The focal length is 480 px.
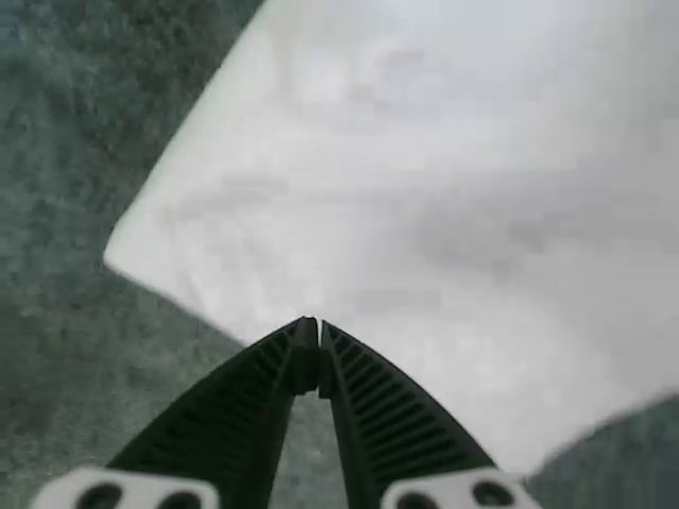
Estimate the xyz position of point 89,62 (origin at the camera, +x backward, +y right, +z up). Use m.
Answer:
(-0.146, -0.079, 0.059)

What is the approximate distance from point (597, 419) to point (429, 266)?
101mm

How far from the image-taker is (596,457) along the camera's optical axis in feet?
0.672

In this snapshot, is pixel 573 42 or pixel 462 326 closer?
pixel 573 42

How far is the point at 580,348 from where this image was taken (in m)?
0.184

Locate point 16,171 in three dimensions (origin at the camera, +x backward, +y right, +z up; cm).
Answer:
(-15.9, -11.1, 2.8)

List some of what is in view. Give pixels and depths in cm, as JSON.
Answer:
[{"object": "shirt", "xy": [424, 191], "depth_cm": 16.0}]

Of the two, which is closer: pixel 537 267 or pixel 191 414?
pixel 191 414

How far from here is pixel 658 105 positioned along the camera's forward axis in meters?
0.150

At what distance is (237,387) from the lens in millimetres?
102

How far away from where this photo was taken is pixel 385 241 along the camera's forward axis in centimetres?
16.7

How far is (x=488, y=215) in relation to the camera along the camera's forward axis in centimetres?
16.3

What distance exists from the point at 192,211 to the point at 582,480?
0.652 feet

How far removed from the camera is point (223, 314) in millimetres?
179

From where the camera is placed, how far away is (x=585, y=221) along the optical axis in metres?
0.164

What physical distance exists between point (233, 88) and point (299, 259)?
60 mm

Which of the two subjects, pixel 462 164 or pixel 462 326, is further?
pixel 462 326

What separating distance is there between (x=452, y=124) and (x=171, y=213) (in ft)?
0.320
